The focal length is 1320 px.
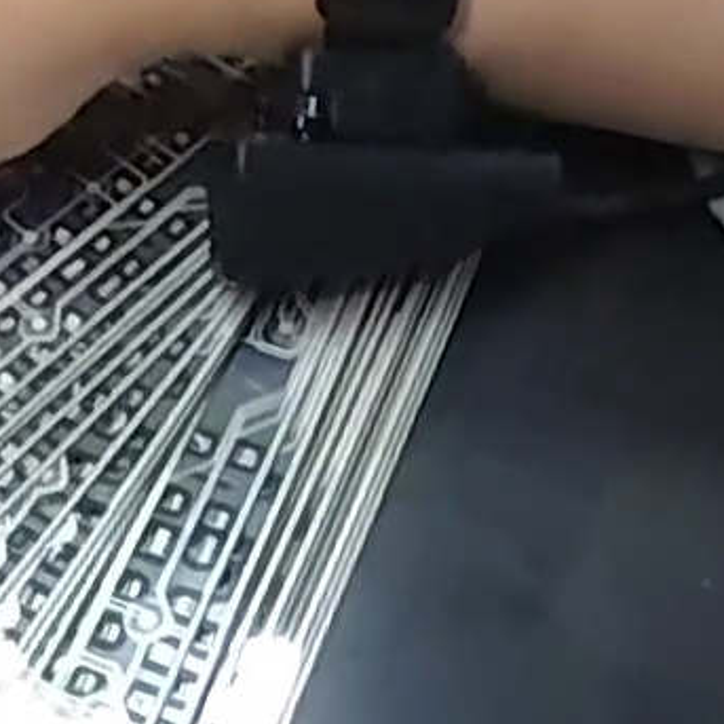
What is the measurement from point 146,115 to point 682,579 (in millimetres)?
156

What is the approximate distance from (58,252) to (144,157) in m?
0.03

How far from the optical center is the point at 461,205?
27.0 centimetres

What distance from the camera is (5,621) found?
240mm

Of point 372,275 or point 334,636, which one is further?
point 372,275

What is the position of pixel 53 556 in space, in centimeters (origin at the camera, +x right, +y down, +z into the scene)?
(-5.8, 3.6, 24.8)

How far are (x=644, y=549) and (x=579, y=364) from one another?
0.137 feet

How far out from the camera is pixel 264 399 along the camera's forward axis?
0.27 m

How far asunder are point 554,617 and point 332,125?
0.10m

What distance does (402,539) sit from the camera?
0.839ft

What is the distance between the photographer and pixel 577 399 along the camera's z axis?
0.911 ft

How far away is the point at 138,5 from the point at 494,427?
0.361 ft

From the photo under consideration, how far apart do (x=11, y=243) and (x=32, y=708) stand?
0.339ft

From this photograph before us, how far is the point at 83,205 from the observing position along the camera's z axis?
0.29 meters

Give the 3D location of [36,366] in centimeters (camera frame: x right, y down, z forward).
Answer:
(-6.7, 0.1, 26.8)

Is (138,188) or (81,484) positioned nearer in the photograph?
(81,484)

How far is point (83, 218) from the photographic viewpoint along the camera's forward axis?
0.29 metres

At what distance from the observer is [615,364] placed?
28.2cm

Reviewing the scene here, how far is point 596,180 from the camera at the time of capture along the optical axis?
294 mm

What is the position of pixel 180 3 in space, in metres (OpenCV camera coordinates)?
(-0.036, -0.071, 0.253)

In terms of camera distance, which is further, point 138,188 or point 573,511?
point 138,188
